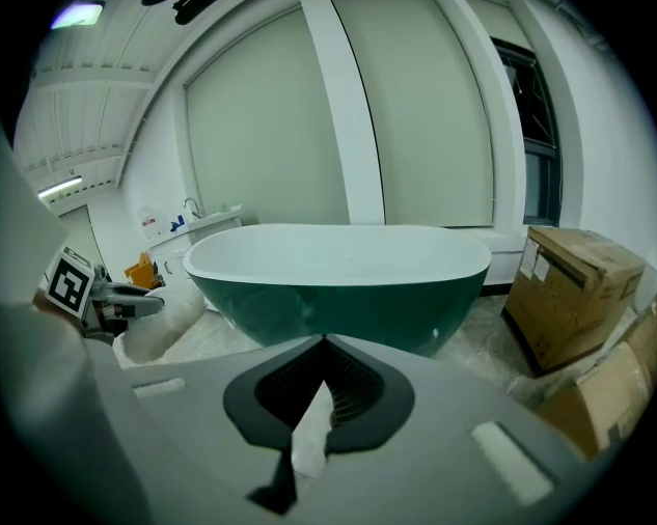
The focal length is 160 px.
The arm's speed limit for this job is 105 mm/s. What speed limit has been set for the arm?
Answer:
105 mm/s
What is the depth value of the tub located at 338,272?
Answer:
roughly 93.6 cm
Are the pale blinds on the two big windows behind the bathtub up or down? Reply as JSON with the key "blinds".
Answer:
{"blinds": "down"}
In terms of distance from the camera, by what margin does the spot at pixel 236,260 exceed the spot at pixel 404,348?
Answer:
roughly 36.7 cm
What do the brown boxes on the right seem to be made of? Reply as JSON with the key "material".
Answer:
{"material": "cardboard"}
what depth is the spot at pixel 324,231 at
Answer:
roughly 91.4 cm
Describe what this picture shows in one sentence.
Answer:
A wide-angle view from a gripper shows a freestanding bathtub, green outside and white inside, in a white room with covered windows, a sink in the corner and brown boxes on the right.
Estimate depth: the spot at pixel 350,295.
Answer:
roughly 34.6 cm
